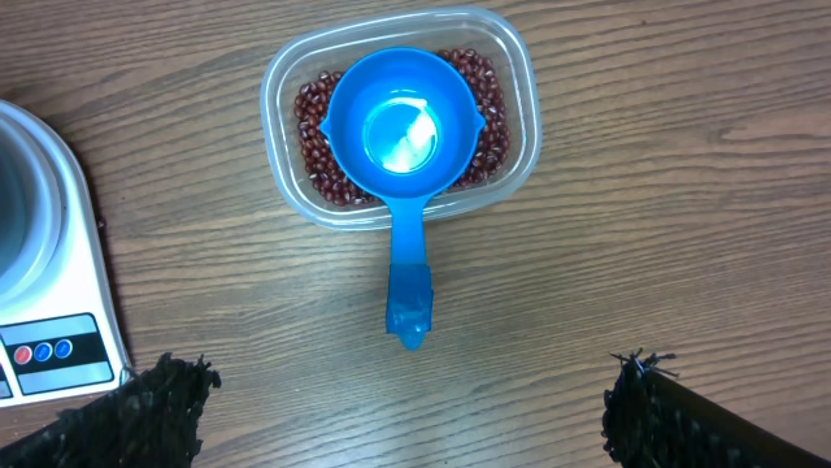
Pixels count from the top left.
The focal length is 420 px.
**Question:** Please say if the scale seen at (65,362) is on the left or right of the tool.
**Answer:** Left.

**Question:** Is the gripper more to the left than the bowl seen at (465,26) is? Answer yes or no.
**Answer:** Yes.

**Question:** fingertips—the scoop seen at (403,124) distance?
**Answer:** ~21 cm.

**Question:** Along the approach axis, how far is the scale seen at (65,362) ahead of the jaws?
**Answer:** ~16 cm.

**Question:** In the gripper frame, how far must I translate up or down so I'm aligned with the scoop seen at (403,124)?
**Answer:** 2 cm up.

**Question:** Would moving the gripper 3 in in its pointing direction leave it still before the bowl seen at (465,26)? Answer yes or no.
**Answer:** Yes.

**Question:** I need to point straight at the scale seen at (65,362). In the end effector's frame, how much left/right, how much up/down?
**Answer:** 25 cm left / 14 cm down.

